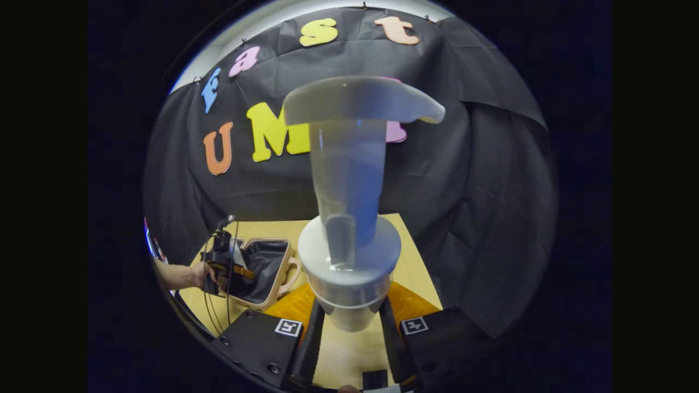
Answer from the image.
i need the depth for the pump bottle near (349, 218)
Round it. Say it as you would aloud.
Six centimetres.
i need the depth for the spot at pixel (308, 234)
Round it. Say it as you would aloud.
Nine centimetres.
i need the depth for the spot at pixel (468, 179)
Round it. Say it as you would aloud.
Eighty centimetres.
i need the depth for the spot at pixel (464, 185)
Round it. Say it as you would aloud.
Eighty-two centimetres.
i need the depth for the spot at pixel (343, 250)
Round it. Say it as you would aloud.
Seven centimetres.
